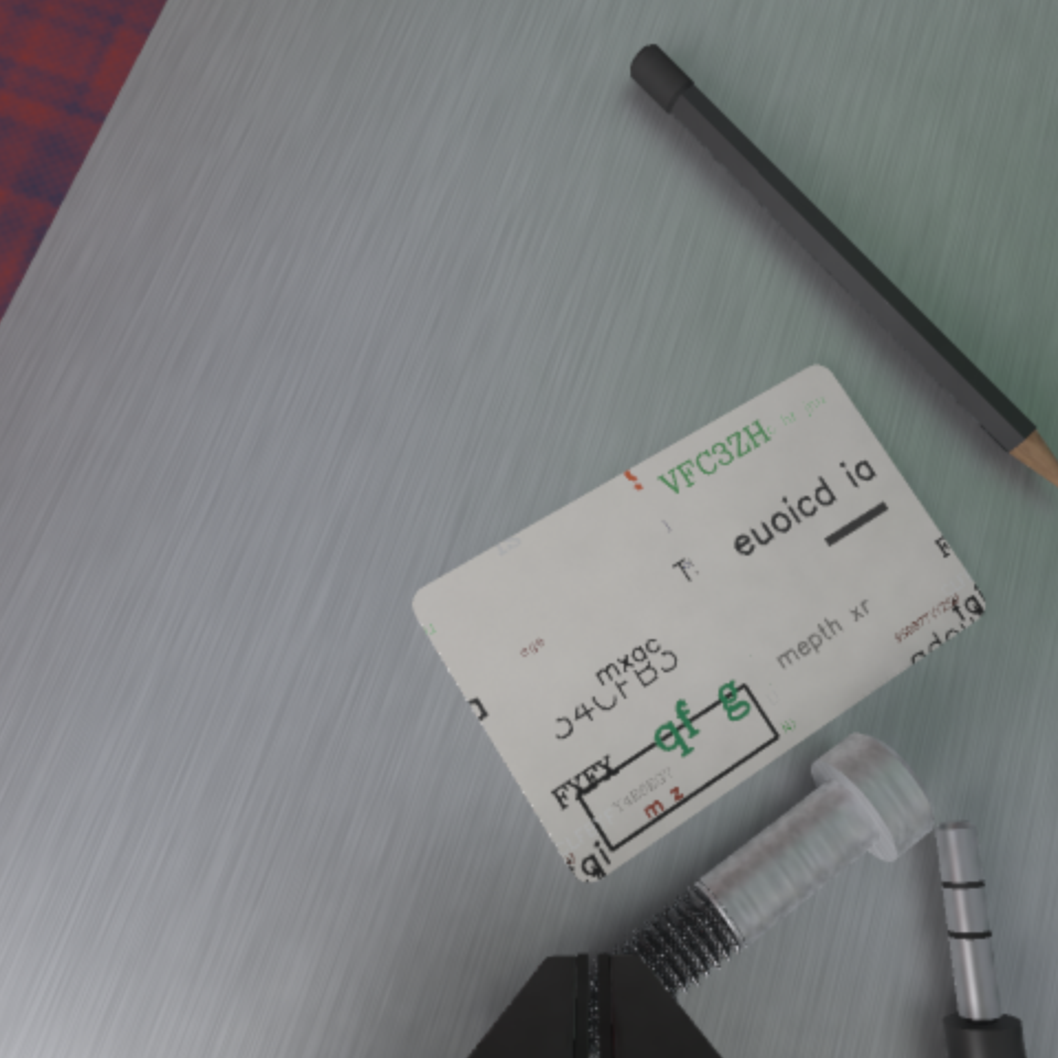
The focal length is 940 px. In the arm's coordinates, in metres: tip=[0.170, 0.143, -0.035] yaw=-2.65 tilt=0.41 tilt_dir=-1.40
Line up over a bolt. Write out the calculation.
Bolt: pixel (785, 865)
Where the gripper would land: (548, 908)
Offset right in the picture ≈ 0.033 m
Offset up in the picture ≈ 0.006 m
Picture right, in the arm's axes = (cos(yaw), sin(yaw)) = (cos(-2.65), sin(-2.65)) = (-0.882, -0.472)
Picture up, in the arm's axes = (-sin(yaw), cos(yaw)) = (0.472, -0.882)
Move = offset right · picture right + offset up · picture up = 0.033 · (-0.882, -0.472) + 0.006 · (0.472, -0.882) = (-0.026, -0.021) m
New position = tip + move = (0.170, 0.143) + (-0.026, -0.021) = (0.144, 0.122) m
Length of the move = √((-0.026)² + (-0.021)²) = 0.033 m
Lined up before moving (within 0.02 m)? 0.033 ≥ 0.02, so no
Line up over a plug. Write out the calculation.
Plug: pixel (981, 1030)
Where the gripper would land: (548, 908)
Offset right in the picture ≈ 0.064 m
Offset up in the picture ≈ -0.018 m
Picture right, in the arm's axes = (cos(yaw), sin(yaw)) = (cos(-2.65), sin(-2.65)) = (-0.882, -0.472)
Picture up, in the arm's axes = (-sin(yaw), cos(yaw)) = (0.472, -0.882)
Move = offset right · picture right + offset up · picture up = 0.064 · (-0.882, -0.472) + (-0.018) · (0.472, -0.882) = (-0.065, -0.014) m
New position = tip + move = (0.170, 0.143) + (-0.065, -0.014) = (0.105, 0.129) m
Length of the move = √((-0.065)² + (-0.014)²) = 0.066 m
Lined up before moving (within 0.02 m)? 0.066 ≥ 0.02, so no
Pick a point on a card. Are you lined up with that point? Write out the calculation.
Card: pixel (697, 618)
Where the gripper would land: (548, 908)
Offset right in the picture ≈ 0.025 m
Offset up in the picture ≈ 0.046 m
Picture right, in the arm's axes = (cos(yaw), sin(yaw)) = (cos(-2.65), sin(-2.65)) = (-0.882, -0.472)
Picture up, in the arm's axes = (-sin(yaw), cos(yaw)) = (0.472, -0.882)
Move = offset right · picture right + offset up · picture up = 0.025 · (-0.882, -0.472) + 0.046 · (0.472, -0.882) = (0.000, -0.052) m
New position = tip + move = (0.170, 0.143) + (0.000, -0.052) = (0.170, 0.091) m
Length of the move = √(0.000² + (-0.052)²) = 0.052 m
Lined up (within 0.02 m)? 0.052 ≥ 0.02, so no
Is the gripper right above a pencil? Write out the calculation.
Pencil: pixel (847, 265)
Where the gripper would land: (548, 908)
Offset right in the picture ≈ 0.053 m
Offset up in the picture ≈ 0.109 m
Picture right, in the arm's axes = (cos(yaw), sin(yaw)) = (cos(-2.65), sin(-2.65)) = (-0.882, -0.472)
Picture up, in the arm's axes = (-sin(yaw), cos(yaw)) = (0.472, -0.882)
Move = offset right · picture right + offset up · picture up = 0.053 · (-0.882, -0.472) + 0.109 · (0.472, -0.882) = (0.005, -0.121) m
New position = tip + move = (0.170, 0.143) + (0.005, -0.121) = (0.175, 0.022) m
Length of the move = √(0.005² + (-0.121)²) = 0.121 m
Lined up (within 0.02 m)? 0.121 ≥ 0.02, so no
